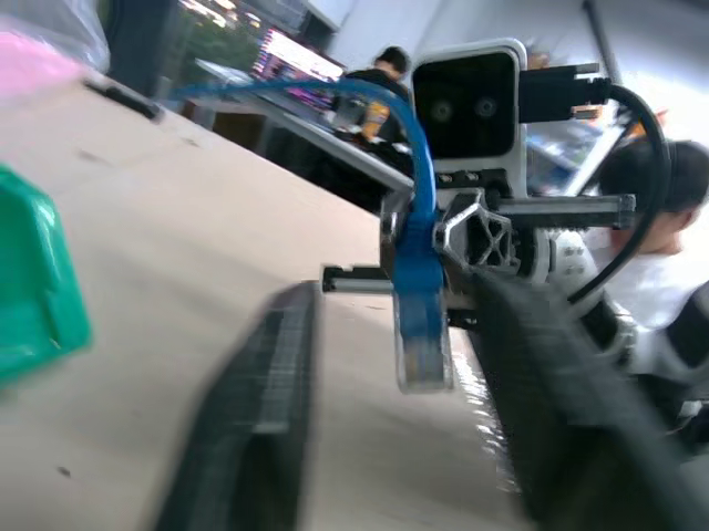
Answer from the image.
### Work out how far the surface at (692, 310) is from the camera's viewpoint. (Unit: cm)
30.8

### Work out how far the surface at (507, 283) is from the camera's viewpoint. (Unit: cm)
9.5

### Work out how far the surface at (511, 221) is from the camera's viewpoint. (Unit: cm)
16.3

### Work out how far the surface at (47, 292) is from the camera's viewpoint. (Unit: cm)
17.3

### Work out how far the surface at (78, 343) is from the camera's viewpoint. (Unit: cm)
18.1

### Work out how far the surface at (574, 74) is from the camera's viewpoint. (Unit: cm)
16.8

